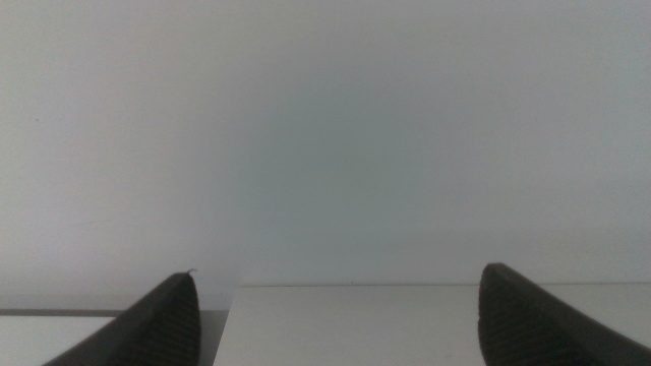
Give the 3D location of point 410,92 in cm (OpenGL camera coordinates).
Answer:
(9.1, 10.7, -52.5)

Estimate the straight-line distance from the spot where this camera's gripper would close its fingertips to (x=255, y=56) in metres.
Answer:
0.44

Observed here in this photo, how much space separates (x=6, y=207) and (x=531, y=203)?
0.70 meters

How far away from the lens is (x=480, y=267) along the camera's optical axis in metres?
0.65

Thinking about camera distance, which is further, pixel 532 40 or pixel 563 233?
pixel 563 233

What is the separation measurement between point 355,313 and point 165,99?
1.222 ft

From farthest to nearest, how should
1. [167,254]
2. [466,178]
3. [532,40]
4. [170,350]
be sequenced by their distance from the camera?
[167,254] → [466,178] → [532,40] → [170,350]

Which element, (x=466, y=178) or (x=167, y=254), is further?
(x=167, y=254)

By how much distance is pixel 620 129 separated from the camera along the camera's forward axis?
52.7 cm

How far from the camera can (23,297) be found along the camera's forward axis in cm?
73.5

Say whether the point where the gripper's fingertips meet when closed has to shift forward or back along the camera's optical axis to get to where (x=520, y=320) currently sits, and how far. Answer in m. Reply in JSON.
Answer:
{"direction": "back", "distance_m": 0.022}

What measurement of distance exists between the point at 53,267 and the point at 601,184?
2.511 ft

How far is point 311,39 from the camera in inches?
19.68

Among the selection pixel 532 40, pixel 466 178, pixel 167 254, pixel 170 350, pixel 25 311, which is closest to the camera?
pixel 170 350

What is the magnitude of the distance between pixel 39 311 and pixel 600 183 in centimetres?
83.3

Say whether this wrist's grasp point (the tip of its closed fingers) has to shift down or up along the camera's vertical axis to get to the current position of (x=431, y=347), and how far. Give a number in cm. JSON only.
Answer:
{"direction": "down", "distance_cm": 17.5}

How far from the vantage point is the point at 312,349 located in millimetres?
594

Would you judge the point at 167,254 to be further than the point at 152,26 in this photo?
Yes

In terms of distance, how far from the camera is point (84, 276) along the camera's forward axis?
697 millimetres

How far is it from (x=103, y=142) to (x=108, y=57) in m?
0.11

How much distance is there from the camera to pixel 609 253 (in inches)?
24.35

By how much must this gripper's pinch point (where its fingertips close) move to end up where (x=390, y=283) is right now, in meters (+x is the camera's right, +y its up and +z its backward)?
(0.083, -0.115, -0.555)

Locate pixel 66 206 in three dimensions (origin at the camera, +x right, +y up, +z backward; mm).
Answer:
(-357, -29, -627)

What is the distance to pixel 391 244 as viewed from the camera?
63.2 centimetres

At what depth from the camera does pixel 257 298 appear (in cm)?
67.9

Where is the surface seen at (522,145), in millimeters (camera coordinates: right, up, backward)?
(226, 47, -544)

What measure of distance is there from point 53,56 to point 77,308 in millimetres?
416
